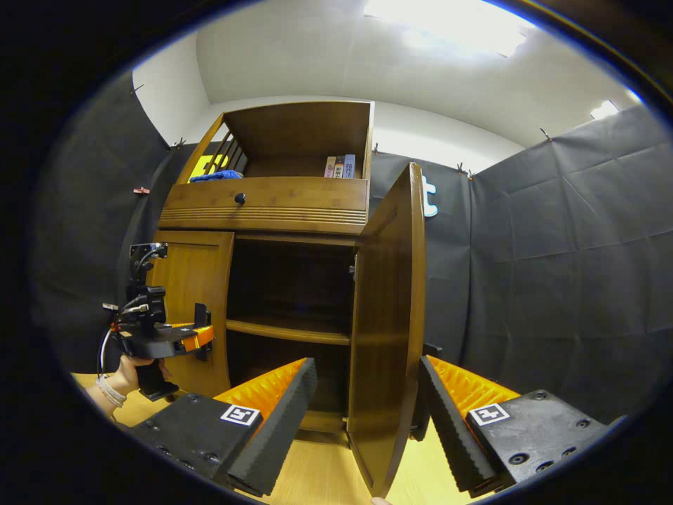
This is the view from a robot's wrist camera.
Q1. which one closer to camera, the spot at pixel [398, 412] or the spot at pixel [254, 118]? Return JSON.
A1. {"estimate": "spot at pixel [398, 412]"}

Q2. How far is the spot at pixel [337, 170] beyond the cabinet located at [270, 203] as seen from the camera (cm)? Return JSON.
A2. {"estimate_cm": 29.4}

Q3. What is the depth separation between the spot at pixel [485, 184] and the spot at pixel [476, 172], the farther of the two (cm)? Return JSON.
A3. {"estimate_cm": 18.2}

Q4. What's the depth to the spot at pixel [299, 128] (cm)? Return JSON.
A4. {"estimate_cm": 78.3}

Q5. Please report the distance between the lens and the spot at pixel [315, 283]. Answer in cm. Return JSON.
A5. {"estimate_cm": 80.8}

